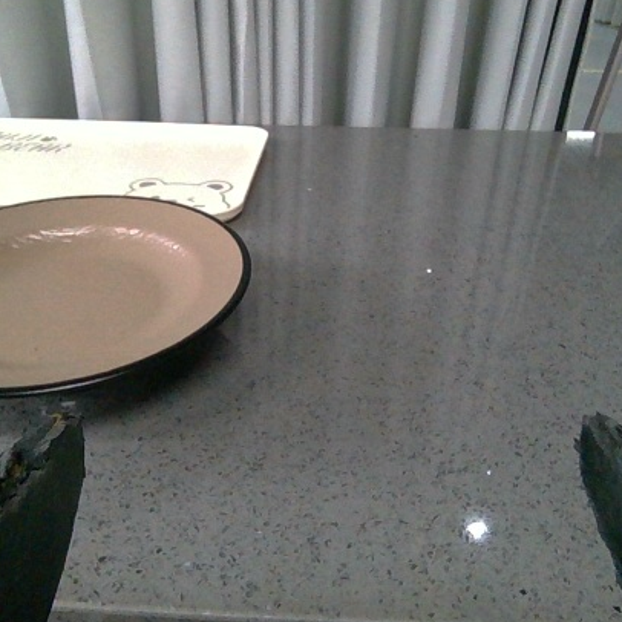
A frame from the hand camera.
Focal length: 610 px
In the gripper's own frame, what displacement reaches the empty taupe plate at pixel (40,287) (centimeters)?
15.8 to the left, 12.6 down and 27.1 forward
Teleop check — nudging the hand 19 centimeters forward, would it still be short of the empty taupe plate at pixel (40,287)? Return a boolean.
True
